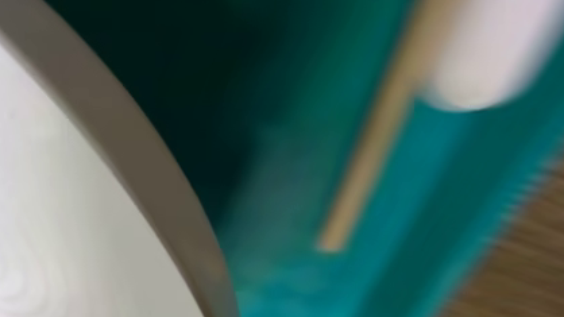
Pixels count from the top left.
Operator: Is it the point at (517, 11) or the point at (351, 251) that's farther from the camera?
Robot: The point at (351, 251).
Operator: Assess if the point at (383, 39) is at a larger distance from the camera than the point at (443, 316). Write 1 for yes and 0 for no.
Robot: 0
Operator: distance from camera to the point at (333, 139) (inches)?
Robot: Approximately 4.8 inches.
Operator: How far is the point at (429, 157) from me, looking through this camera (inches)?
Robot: Approximately 4.9 inches.
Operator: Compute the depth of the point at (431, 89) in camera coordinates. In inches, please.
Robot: Approximately 4.5 inches.
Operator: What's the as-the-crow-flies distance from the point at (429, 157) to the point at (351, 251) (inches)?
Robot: Approximately 1.6 inches.
